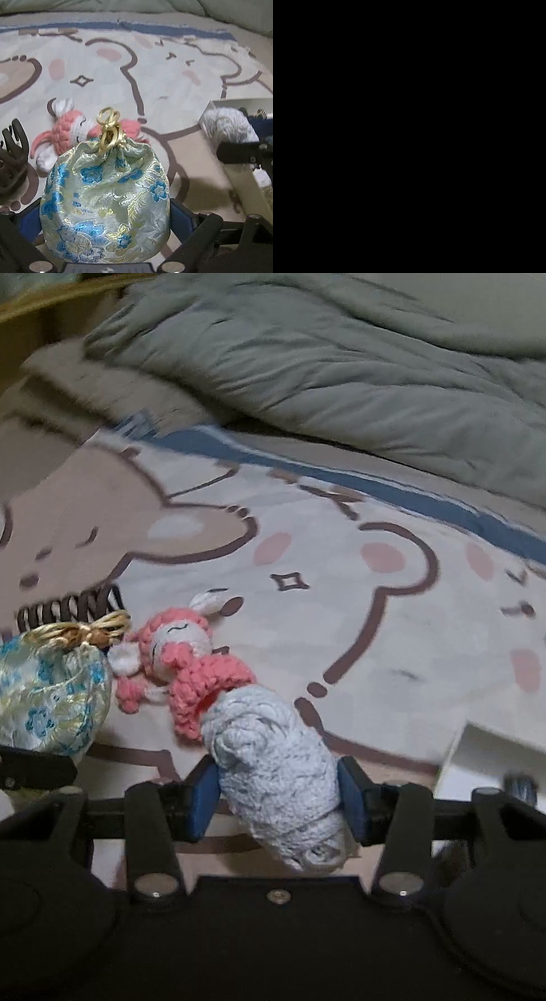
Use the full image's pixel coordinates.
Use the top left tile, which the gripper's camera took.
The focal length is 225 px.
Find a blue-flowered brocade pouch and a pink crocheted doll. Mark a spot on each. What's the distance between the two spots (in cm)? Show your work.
Blue-flowered brocade pouch: pixel (104, 200), depth ≈ 12.6 cm
Pink crocheted doll: pixel (68, 135), depth ≈ 23.9 cm
Difference in the image plane ≈ 6.0 cm
Depth difference = 23.9 − 12.6 = 11.3 cm
Straight-line distance = √(difference in the image plane² + depth difference²) = √(6.0² + 11.3²) = 12.8 cm
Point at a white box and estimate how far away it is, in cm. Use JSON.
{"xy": [254, 104], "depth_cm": 34.8}
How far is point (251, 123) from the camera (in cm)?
18.4
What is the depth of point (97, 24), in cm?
46.8
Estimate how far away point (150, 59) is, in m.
0.409
